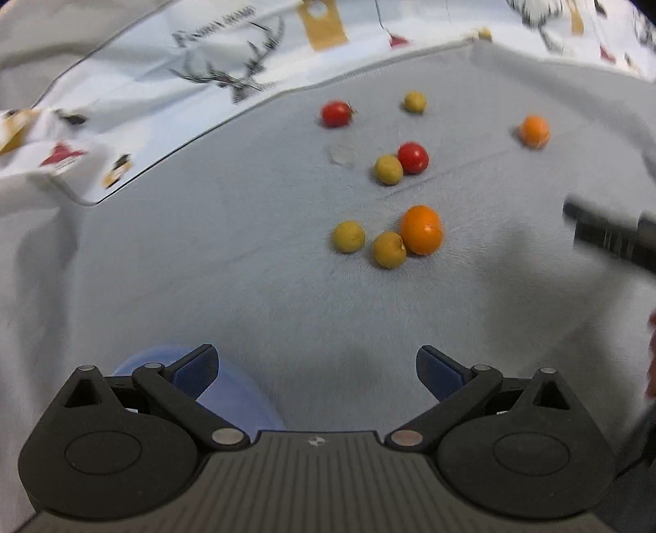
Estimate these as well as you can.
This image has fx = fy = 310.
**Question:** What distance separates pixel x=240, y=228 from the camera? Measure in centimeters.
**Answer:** 28.4

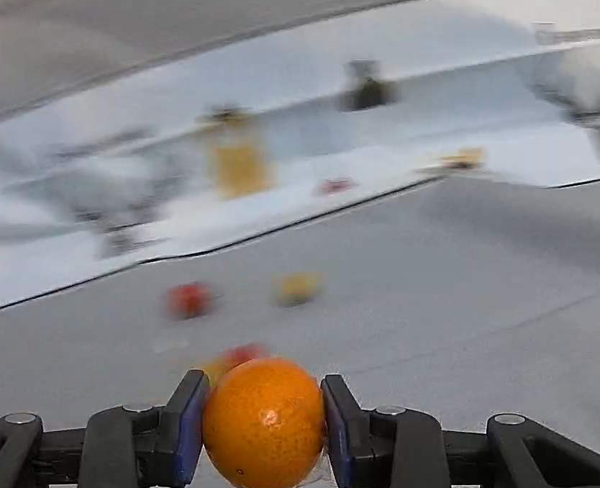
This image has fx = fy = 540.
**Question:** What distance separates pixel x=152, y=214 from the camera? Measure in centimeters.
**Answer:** 63.3

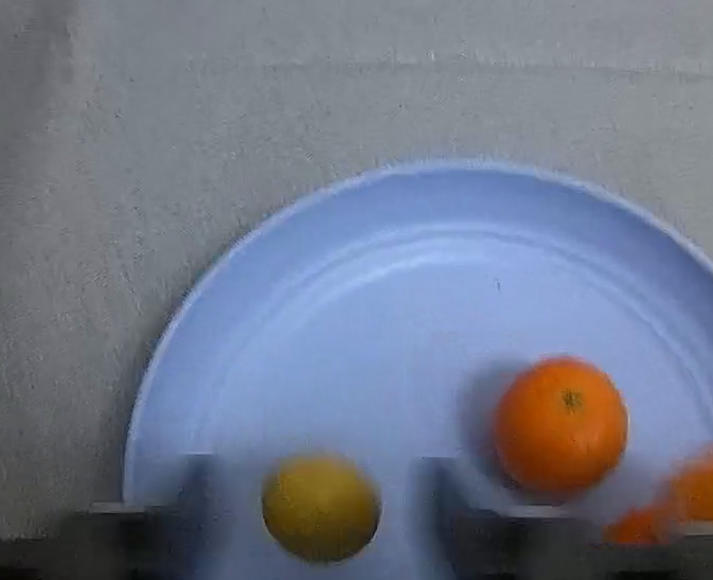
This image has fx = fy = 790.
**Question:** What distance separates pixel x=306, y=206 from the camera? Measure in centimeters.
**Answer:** 22.9

